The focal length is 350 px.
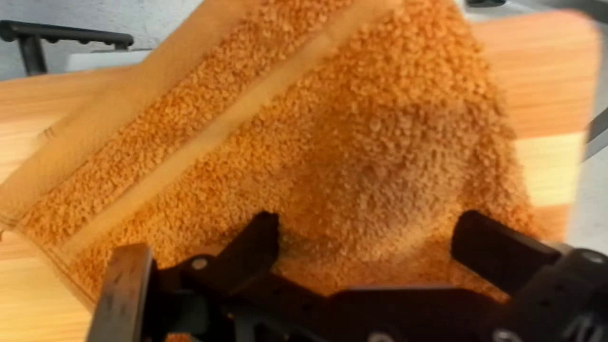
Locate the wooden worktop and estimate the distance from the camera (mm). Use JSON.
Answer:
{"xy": [546, 166], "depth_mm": 149}

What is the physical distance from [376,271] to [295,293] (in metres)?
0.07

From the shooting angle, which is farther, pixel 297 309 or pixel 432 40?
pixel 432 40

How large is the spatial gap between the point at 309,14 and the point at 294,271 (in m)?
0.10

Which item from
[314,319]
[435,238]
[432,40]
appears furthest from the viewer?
[435,238]

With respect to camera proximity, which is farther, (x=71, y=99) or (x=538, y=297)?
(x=71, y=99)

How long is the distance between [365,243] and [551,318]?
69 millimetres

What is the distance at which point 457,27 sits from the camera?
4.57 inches

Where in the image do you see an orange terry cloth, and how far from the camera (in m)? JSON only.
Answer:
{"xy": [294, 156], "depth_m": 0.132}

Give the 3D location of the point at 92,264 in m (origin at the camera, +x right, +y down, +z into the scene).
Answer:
(-0.088, 0.039, 0.146)

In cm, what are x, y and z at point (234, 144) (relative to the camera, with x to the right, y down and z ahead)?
(-2.6, -1.0, 13.0)

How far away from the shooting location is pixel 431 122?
0.404 feet

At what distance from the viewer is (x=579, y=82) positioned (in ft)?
0.45

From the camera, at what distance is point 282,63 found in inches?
4.81

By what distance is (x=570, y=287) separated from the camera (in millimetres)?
85

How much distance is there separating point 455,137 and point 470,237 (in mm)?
37

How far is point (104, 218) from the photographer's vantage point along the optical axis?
0.461ft

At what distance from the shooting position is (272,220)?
134 millimetres

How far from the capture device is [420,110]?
0.12 metres
